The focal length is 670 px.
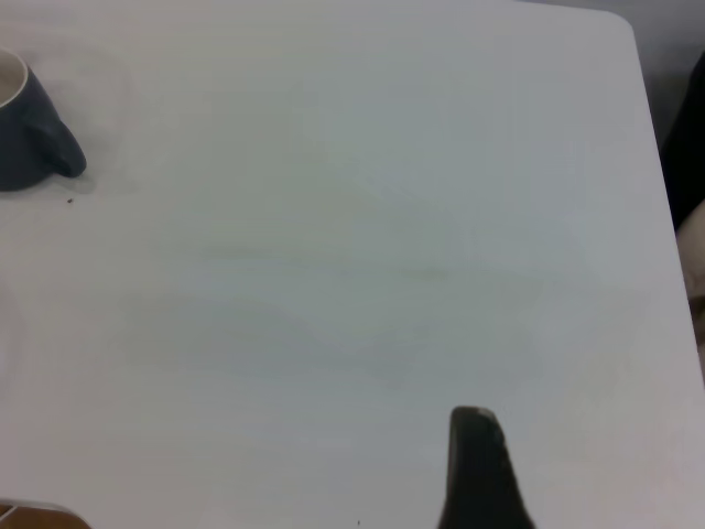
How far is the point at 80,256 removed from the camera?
1.754 feet

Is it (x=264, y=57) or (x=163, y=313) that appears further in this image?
(x=264, y=57)

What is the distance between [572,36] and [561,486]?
46.5 cm

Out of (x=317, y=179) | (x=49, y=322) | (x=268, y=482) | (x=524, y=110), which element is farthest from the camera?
(x=524, y=110)

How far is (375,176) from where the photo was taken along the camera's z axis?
1.941ft

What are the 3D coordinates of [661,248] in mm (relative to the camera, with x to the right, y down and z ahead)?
(265, -18, 568)

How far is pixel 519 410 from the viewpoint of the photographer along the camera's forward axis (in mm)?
487

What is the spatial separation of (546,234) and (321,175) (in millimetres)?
200

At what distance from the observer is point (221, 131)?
609 millimetres

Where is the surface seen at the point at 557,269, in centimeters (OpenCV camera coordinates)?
(17.3, -0.1, 55.2)

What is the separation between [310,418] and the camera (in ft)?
1.562

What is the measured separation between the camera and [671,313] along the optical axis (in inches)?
21.12

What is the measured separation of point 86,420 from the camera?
46.7cm

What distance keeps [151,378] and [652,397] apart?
36.7 cm

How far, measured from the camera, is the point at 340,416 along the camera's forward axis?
0.478 m

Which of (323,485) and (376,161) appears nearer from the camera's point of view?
(323,485)

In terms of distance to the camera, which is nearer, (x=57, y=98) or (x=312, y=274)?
(x=312, y=274)

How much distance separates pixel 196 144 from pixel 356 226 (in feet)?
0.539

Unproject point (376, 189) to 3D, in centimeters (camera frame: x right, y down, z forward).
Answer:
(2.6, -7.1, 58.5)

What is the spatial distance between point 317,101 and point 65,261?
267 millimetres

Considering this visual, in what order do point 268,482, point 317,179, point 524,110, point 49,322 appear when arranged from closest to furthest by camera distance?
point 268,482 < point 49,322 < point 317,179 < point 524,110

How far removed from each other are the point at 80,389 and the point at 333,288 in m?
0.198

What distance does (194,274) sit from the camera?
1.742ft
